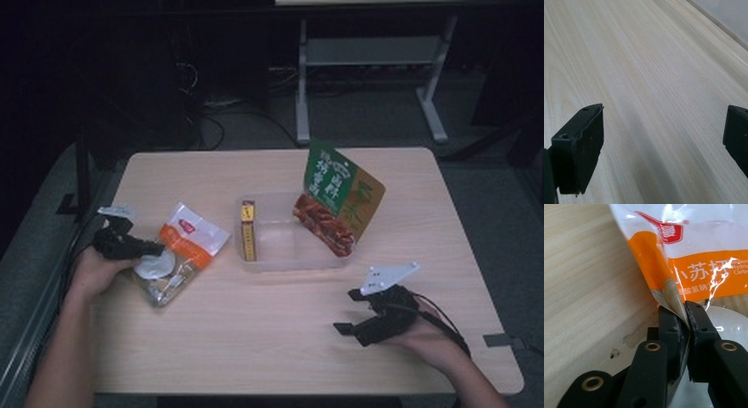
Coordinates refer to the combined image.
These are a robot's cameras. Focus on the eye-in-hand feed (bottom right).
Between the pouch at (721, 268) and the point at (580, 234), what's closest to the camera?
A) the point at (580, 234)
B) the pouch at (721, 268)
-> B) the pouch at (721, 268)
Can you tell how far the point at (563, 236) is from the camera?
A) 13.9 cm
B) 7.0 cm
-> A) 13.9 cm
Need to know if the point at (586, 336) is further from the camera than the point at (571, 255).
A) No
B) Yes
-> A) No
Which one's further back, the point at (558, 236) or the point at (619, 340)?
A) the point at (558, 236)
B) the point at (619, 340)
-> A) the point at (558, 236)
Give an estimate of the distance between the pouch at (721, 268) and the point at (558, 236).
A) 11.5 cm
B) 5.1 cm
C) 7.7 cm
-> A) 11.5 cm
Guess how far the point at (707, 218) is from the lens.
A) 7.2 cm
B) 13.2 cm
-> B) 13.2 cm
